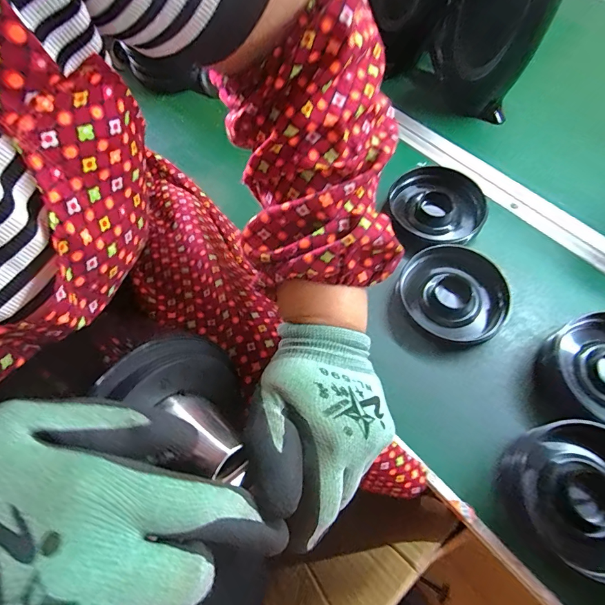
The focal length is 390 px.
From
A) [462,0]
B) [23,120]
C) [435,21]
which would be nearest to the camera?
[23,120]

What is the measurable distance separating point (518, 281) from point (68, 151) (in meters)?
0.482

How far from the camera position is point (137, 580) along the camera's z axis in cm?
12.7

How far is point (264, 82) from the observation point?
222 millimetres

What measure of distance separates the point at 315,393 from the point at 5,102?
19.0 centimetres

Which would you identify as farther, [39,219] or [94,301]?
[94,301]

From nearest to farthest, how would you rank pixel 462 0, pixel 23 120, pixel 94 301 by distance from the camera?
pixel 23 120 → pixel 94 301 → pixel 462 0

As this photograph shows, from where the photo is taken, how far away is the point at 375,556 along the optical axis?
1.343ft

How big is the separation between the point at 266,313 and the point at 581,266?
0.408 meters

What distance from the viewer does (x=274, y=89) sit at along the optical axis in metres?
0.222

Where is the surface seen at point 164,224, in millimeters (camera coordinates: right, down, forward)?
(-140, -80, 394)

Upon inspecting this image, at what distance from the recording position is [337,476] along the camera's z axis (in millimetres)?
208

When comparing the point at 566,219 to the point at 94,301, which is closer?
the point at 94,301

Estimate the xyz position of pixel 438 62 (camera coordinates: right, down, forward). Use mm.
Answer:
(218, -383, 618)

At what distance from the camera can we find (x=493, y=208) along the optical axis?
1.717 feet

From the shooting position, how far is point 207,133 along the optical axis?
0.620 m

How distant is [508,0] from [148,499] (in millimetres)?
602

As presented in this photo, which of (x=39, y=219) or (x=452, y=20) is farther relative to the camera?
(x=452, y=20)

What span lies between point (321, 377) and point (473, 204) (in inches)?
15.29

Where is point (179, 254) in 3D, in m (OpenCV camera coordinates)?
(-0.116, -0.046, 0.366)

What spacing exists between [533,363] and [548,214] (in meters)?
0.210

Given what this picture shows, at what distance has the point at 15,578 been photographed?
106 mm

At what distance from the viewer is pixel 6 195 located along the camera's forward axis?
16.2 cm
